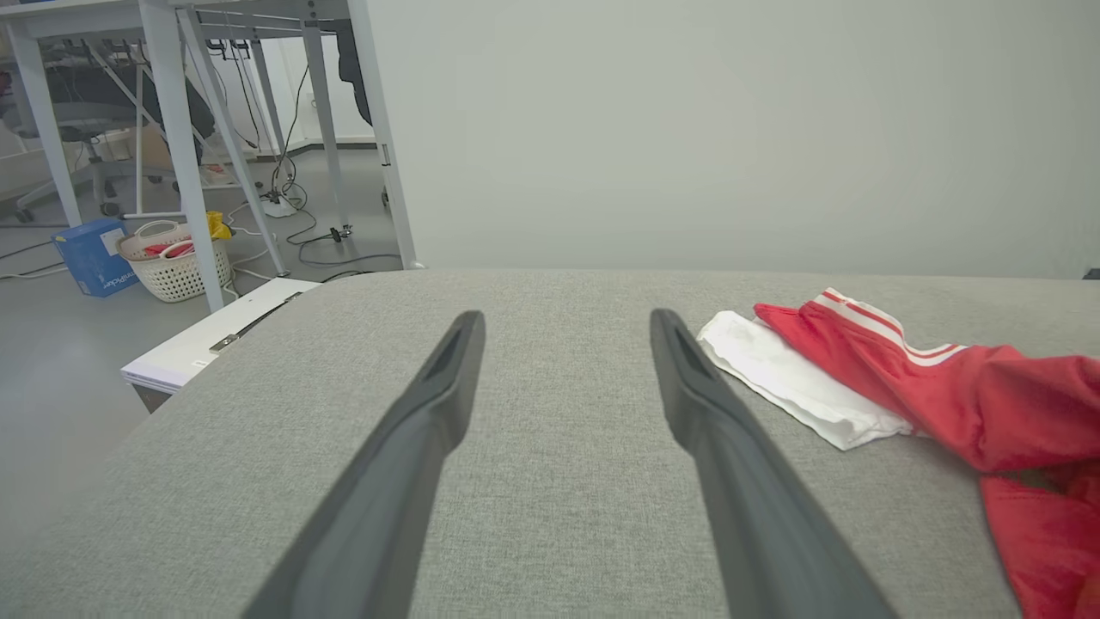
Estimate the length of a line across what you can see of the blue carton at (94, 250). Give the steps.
True size ≈ 21.6 cm
Edge pixels: (85, 223), (109, 294)
Size in the image = √((109 - 85)² + (294 - 223)²) = 75 px
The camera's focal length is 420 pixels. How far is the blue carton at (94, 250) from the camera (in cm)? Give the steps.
Depth = focal length × true size / size in the image = 420 × 21.6 / 75 = 121.0 cm
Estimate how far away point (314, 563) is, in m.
0.05
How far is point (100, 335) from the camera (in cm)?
104.4
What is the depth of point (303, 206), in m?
1.90
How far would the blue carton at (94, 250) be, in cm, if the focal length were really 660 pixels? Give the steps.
Depth = focal length × true size / size in the image = 660 × 21.6 / 75 = 190.1 cm
